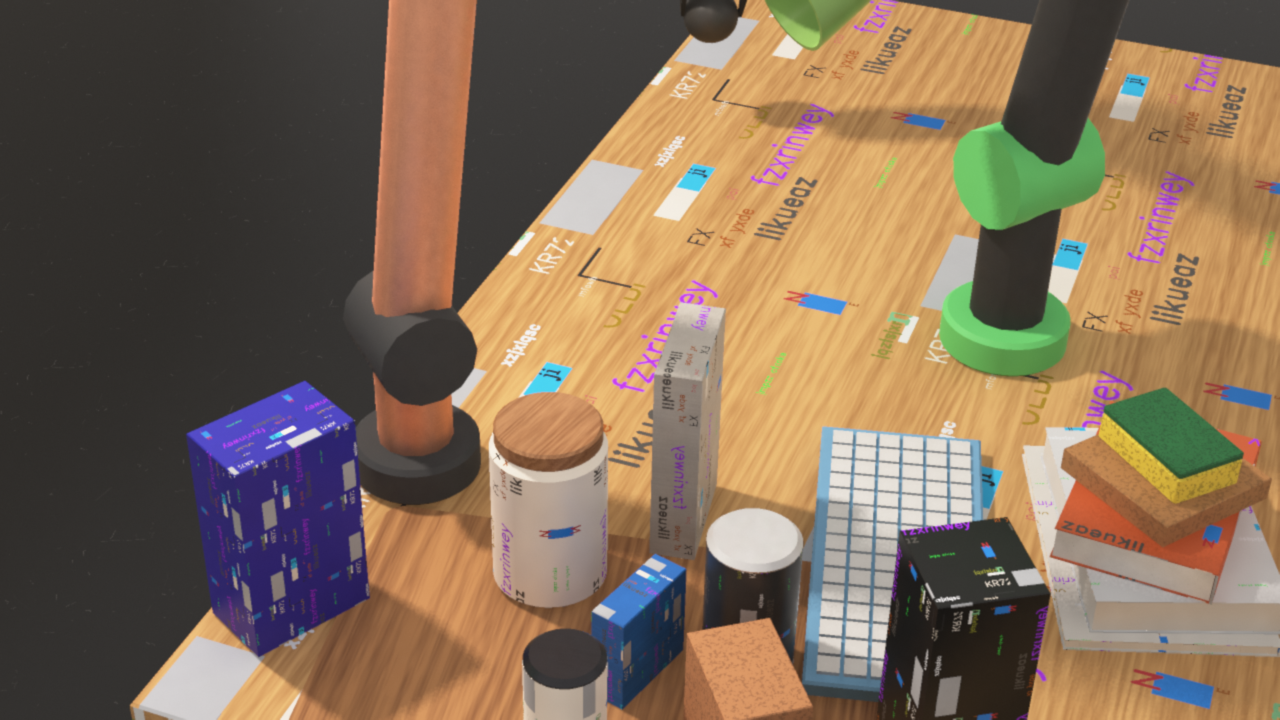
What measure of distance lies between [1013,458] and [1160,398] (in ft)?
0.538

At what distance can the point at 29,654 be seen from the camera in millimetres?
2689

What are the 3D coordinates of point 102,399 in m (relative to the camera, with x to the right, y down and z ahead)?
(-0.879, 0.065, 3.174)

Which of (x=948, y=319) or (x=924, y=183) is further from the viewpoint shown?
(x=924, y=183)

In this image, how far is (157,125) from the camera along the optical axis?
3.936 m

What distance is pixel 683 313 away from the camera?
4.766 ft

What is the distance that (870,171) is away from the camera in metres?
1.980

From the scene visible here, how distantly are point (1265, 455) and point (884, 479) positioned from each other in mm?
330

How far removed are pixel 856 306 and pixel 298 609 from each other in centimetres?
62.9

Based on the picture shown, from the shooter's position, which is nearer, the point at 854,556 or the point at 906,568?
the point at 906,568

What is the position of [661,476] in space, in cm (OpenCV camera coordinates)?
(1.6, 8.7, 144.1)

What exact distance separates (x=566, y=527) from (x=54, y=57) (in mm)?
3135

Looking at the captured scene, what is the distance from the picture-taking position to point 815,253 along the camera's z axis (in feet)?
6.067

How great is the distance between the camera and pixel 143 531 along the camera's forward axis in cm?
290.6

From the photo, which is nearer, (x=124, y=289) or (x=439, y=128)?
(x=439, y=128)

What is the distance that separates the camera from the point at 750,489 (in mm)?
1556

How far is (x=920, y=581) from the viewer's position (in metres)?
1.174

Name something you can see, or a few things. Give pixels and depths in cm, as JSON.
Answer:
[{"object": "jar", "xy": [549, 499], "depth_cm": 136.9}, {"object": "ball", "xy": [711, 19], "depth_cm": 196.4}]
